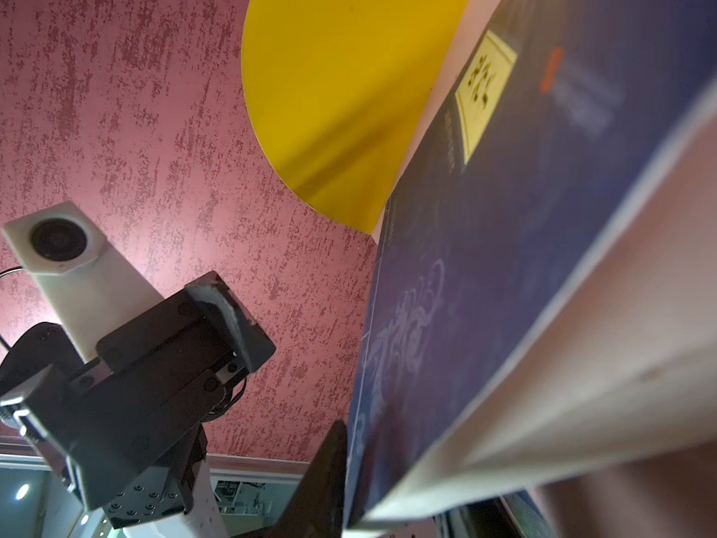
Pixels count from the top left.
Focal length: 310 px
the spot at pixel 400,104 depth from viewpoint ... 9in
the spot at pixel 304,134 depth from viewpoint ... 9in
the spot at pixel 277,253 depth from viewpoint ... 23in
the spot at pixel 214,340 depth from viewpoint ... 8in
